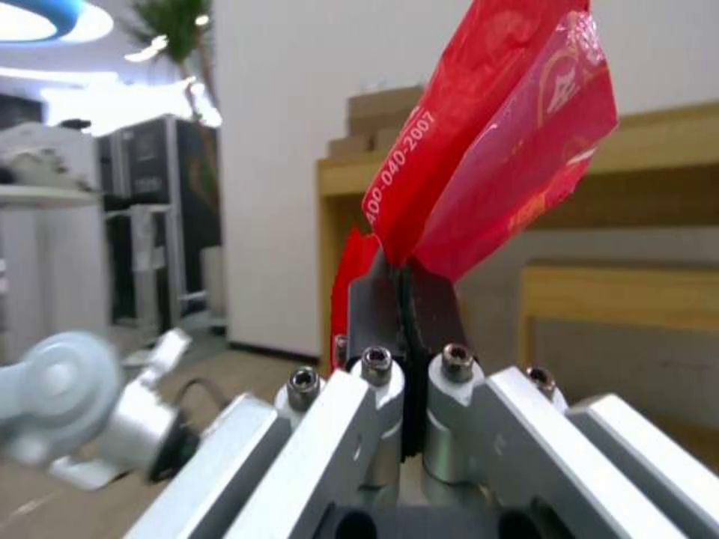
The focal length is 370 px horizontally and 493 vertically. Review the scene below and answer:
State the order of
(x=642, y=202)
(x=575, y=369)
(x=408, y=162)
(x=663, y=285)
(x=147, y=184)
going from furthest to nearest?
1. (x=147, y=184)
2. (x=575, y=369)
3. (x=642, y=202)
4. (x=663, y=285)
5. (x=408, y=162)

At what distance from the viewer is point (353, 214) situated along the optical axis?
1.481 metres

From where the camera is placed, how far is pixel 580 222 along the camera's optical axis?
1.344 metres

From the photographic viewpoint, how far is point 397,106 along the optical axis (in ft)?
4.078

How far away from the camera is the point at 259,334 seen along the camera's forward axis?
7.427 ft

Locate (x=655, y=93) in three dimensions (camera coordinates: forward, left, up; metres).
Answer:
(1.281, -1.047, 0.475)

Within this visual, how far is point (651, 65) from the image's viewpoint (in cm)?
127.9

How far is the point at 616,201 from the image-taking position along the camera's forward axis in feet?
3.891

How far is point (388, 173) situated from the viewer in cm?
10.8

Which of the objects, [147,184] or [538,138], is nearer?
[538,138]

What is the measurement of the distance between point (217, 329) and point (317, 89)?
4.983ft

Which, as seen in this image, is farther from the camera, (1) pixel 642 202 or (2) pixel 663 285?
(1) pixel 642 202

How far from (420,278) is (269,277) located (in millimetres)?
2150

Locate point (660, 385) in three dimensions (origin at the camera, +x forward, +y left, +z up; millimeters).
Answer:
(1318, -1092, -303)

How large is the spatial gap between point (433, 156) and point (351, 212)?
4.535ft

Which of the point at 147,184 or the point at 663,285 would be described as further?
the point at 147,184

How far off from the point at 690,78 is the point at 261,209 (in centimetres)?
195.4

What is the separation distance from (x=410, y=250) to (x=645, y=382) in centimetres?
163.8

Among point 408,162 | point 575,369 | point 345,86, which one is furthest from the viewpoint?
point 345,86

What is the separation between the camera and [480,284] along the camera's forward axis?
1602 mm

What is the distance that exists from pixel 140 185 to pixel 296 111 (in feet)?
6.217

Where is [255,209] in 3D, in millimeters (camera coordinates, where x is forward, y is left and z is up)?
(2198, 621, 285)

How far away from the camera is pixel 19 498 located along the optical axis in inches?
49.86
